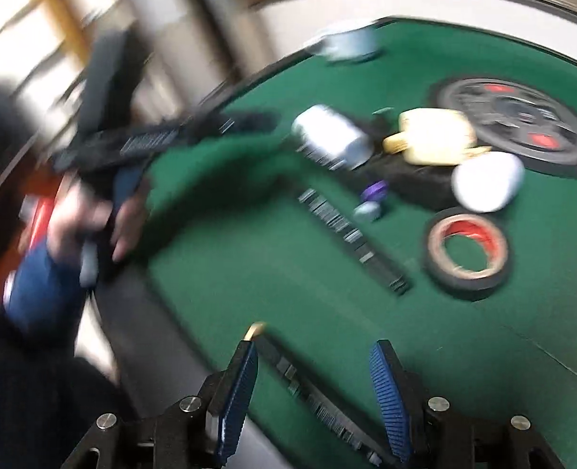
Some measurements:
the point at (223, 330) distance to camera: 18.8 cm
camera range gap the point at (213, 262) over the point at (445, 189): 5.2 cm
farther from lens, the point at (319, 332) or the point at (153, 320): The point at (153, 320)
the point at (535, 271) z-depth: 13.8 cm
